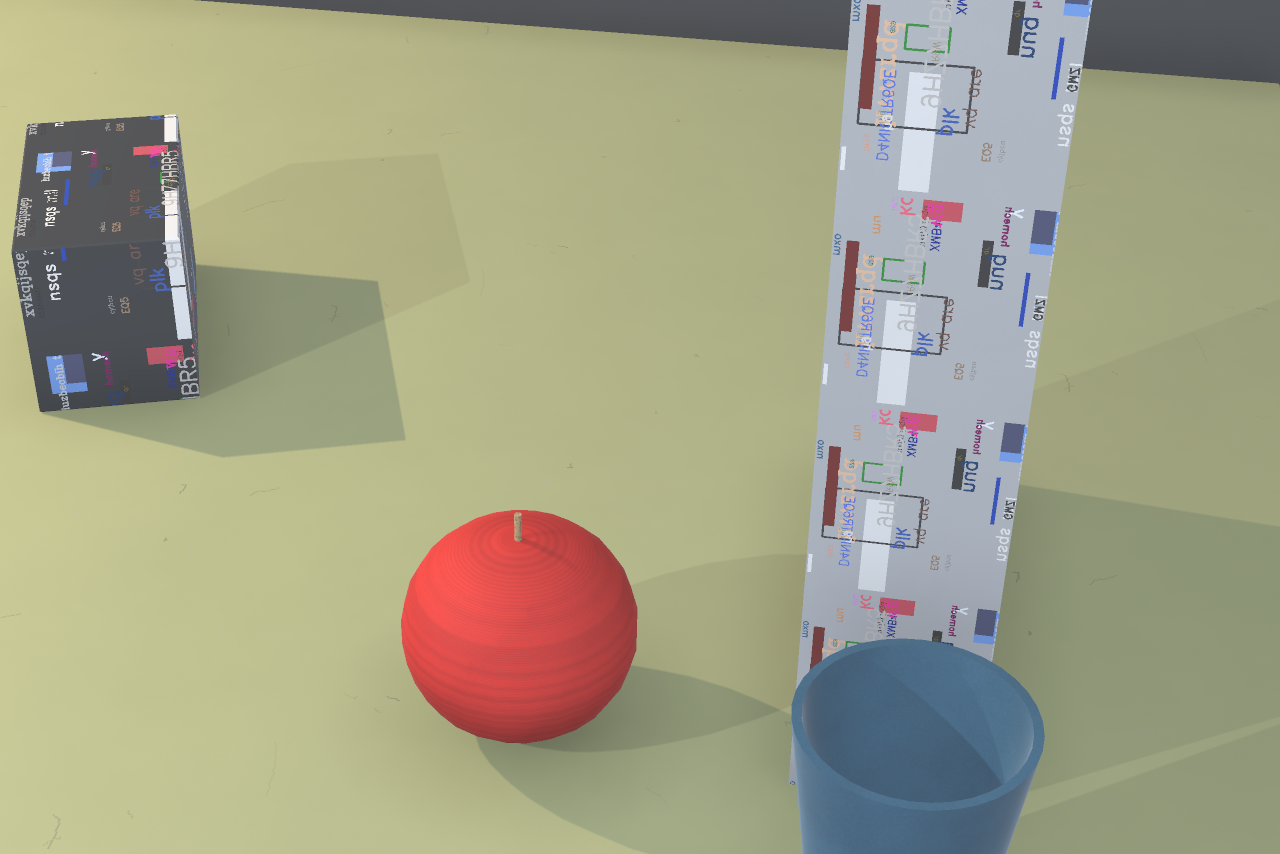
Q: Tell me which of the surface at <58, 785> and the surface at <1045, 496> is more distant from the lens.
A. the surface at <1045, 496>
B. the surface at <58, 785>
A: A. the surface at <1045, 496>
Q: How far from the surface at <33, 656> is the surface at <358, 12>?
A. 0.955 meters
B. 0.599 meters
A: B. 0.599 meters
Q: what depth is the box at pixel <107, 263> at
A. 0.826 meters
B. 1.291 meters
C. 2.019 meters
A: A. 0.826 meters
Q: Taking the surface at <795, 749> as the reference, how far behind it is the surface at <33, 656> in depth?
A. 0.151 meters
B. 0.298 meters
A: A. 0.151 meters
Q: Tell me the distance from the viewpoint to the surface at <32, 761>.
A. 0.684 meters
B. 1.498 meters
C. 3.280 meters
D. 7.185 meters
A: A. 0.684 meters
